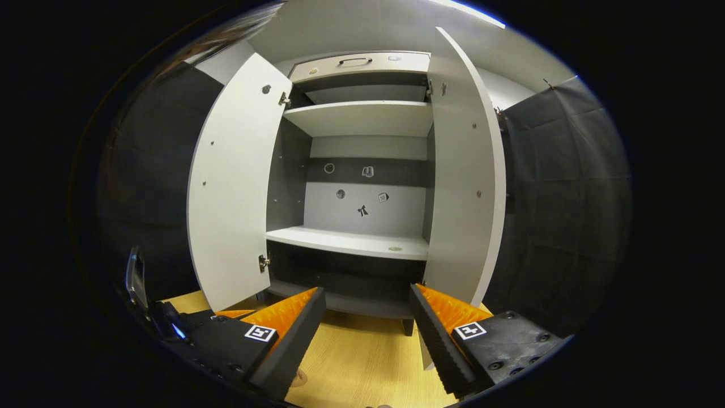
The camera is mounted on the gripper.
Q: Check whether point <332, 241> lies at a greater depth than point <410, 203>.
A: Nope.
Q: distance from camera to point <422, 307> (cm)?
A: 10.5 cm.
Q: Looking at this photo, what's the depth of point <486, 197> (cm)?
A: 16.7 cm.
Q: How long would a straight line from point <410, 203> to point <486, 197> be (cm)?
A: 49.8 cm.
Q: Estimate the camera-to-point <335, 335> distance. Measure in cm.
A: 45.6 cm.
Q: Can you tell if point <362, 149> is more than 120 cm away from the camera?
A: Nope.
